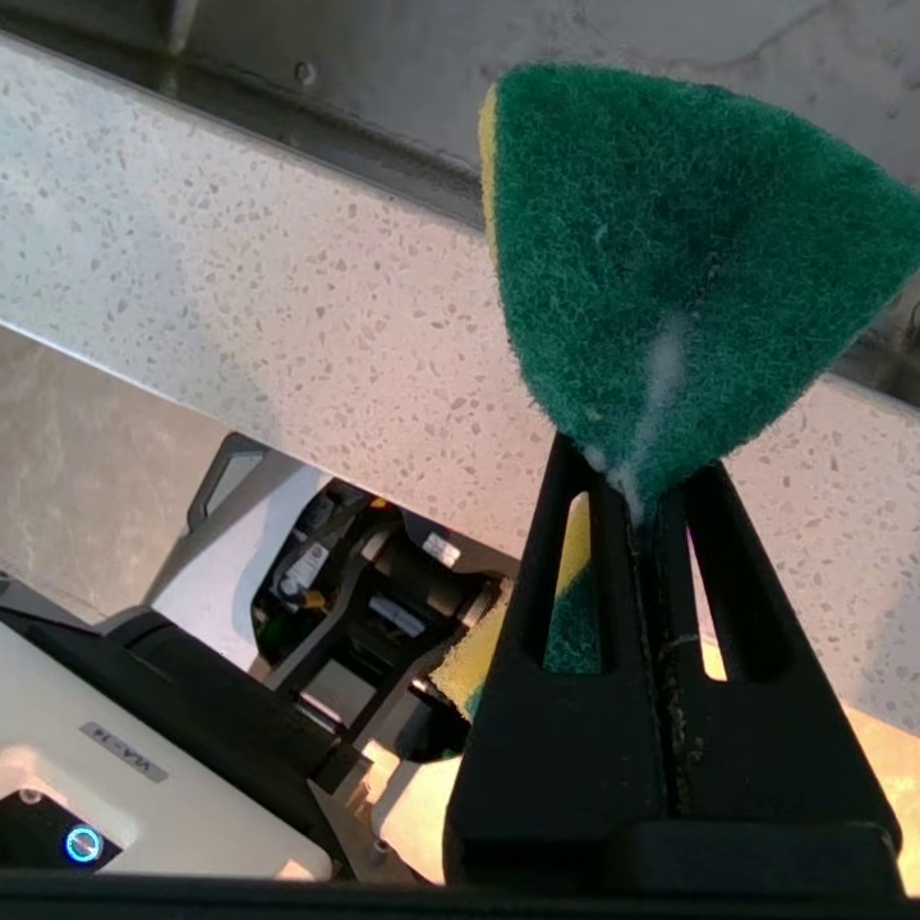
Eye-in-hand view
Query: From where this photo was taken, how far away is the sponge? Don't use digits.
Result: Four inches
